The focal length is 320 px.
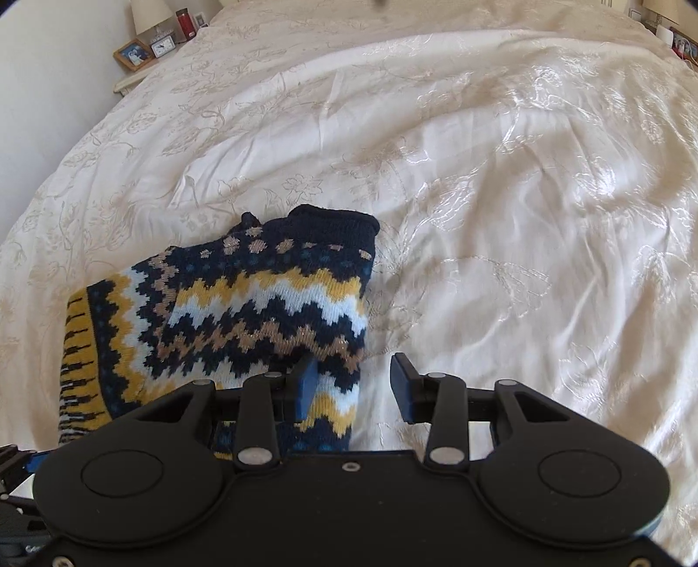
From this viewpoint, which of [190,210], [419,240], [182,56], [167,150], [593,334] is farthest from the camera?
[182,56]

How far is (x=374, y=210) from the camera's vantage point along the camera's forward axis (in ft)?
0.784

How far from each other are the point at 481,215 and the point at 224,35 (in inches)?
34.66

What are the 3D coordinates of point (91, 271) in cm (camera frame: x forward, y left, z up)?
(25.0, 26.4, 1.5)

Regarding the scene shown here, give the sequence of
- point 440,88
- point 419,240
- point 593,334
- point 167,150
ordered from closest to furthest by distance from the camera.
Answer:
point 593,334 < point 419,240 < point 440,88 < point 167,150

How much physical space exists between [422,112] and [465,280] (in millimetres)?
200

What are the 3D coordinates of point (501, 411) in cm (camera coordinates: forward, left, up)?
(7.5, -3.9, -3.3)

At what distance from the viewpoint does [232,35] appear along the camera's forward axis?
24.66 inches

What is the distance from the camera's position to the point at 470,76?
327mm

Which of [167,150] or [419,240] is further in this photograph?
[167,150]

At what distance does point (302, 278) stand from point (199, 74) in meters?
0.619

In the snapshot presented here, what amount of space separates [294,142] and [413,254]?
175 mm

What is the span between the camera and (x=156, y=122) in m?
0.435

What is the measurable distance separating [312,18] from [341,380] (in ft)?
2.806

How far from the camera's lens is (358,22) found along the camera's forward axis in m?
0.559

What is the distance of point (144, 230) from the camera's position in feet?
0.851

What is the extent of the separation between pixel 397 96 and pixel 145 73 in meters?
1.430

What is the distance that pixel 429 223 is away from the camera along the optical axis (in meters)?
0.226

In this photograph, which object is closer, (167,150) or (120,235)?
(120,235)

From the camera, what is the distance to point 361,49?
0.384 metres

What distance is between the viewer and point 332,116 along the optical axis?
1.012 feet

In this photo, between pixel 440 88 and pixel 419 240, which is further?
pixel 440 88

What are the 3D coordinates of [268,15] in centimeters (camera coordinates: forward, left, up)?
(66.8, 24.5, 78.2)
